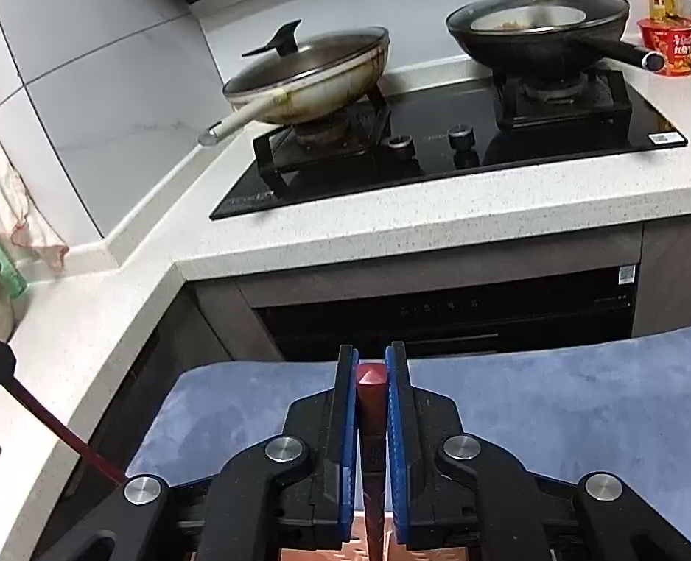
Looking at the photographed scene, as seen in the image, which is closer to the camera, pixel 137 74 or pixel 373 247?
pixel 373 247

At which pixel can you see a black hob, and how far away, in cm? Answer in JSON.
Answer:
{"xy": [443, 150], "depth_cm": 66.6}

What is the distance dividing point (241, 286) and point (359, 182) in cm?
24.2

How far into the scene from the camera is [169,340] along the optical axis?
659 mm

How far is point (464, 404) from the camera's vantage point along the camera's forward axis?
395 mm

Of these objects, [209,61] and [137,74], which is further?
[209,61]

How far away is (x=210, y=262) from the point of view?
0.662m

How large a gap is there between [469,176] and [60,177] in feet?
2.103

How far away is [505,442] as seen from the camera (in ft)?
1.151

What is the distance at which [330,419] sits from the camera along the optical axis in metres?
0.092

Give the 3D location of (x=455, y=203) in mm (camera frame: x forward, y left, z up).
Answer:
(554, -137, 95)

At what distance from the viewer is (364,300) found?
66.7 cm

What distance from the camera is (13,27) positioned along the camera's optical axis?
0.494 meters

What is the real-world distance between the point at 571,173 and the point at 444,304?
255mm

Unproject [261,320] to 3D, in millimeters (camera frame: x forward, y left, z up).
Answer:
(748, 140, -67)

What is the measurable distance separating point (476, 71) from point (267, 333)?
707 mm

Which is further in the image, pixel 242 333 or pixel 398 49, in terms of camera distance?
pixel 398 49

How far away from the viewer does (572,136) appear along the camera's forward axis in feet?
1.914
